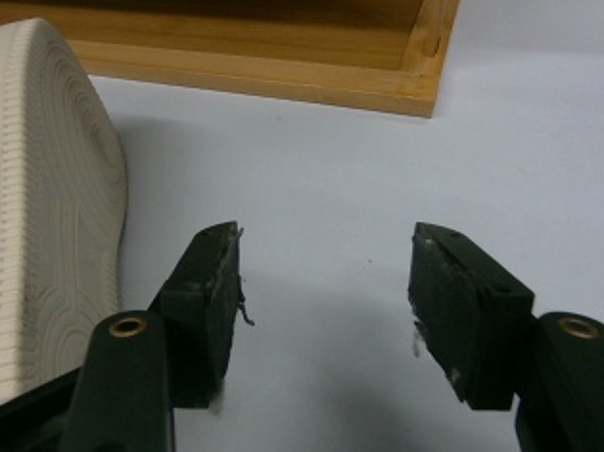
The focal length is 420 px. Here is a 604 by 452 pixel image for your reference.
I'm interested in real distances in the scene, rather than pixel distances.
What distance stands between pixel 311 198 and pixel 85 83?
108 mm

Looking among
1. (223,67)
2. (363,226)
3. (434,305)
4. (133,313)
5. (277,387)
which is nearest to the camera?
(133,313)

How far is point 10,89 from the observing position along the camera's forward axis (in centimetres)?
12.3

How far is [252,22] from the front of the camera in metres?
0.255

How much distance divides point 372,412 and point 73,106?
5.89 inches

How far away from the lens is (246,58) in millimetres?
225

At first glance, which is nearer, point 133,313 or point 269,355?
point 133,313

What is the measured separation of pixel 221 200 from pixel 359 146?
6.7 cm

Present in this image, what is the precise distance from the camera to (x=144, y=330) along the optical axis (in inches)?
2.55

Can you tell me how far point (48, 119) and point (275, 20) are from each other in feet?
0.544

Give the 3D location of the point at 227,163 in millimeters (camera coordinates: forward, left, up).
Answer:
(193, 35, 29)

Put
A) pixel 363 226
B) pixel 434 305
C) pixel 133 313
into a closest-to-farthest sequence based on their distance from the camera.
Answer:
1. pixel 133 313
2. pixel 434 305
3. pixel 363 226

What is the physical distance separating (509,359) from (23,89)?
5.74 inches

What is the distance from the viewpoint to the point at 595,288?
14.1 centimetres

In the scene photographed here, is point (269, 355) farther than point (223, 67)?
No

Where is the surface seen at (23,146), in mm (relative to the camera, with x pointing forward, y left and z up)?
(114, 78, 22)

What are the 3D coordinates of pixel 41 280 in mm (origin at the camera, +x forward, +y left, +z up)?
(103, 66, -14)

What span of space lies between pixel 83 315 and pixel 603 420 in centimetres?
12.4

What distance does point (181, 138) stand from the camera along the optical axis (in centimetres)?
20.6

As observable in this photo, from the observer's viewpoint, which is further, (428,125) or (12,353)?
(428,125)

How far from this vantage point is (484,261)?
0.081 meters

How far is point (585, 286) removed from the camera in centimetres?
14.2

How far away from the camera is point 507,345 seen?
0.233 feet
